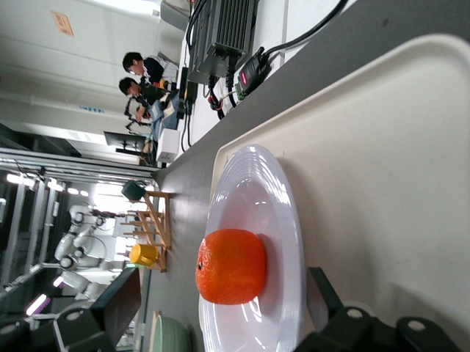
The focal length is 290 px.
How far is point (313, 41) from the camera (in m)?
0.251
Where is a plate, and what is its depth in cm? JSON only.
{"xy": [252, 199], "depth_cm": 30.3}
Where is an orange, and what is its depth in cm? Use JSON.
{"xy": [230, 265], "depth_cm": 24.1}
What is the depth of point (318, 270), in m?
0.140
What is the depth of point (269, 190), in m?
0.213
